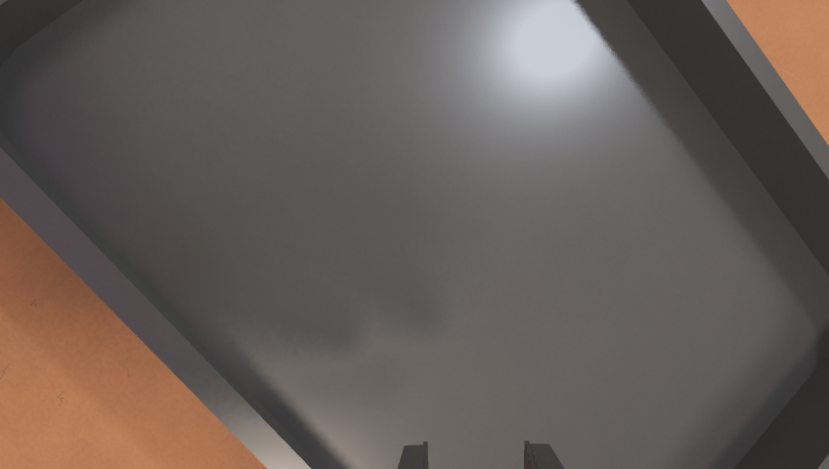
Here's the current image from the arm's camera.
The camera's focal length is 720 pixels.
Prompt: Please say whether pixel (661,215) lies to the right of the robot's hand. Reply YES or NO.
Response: YES

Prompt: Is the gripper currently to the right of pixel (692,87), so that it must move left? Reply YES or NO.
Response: NO

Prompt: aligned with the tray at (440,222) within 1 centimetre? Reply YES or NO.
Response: NO

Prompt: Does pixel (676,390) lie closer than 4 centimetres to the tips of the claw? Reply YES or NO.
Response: NO

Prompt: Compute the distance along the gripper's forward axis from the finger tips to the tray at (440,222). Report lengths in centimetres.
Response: 5.9 centimetres

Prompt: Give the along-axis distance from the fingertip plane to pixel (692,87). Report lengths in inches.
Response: 3.6 inches

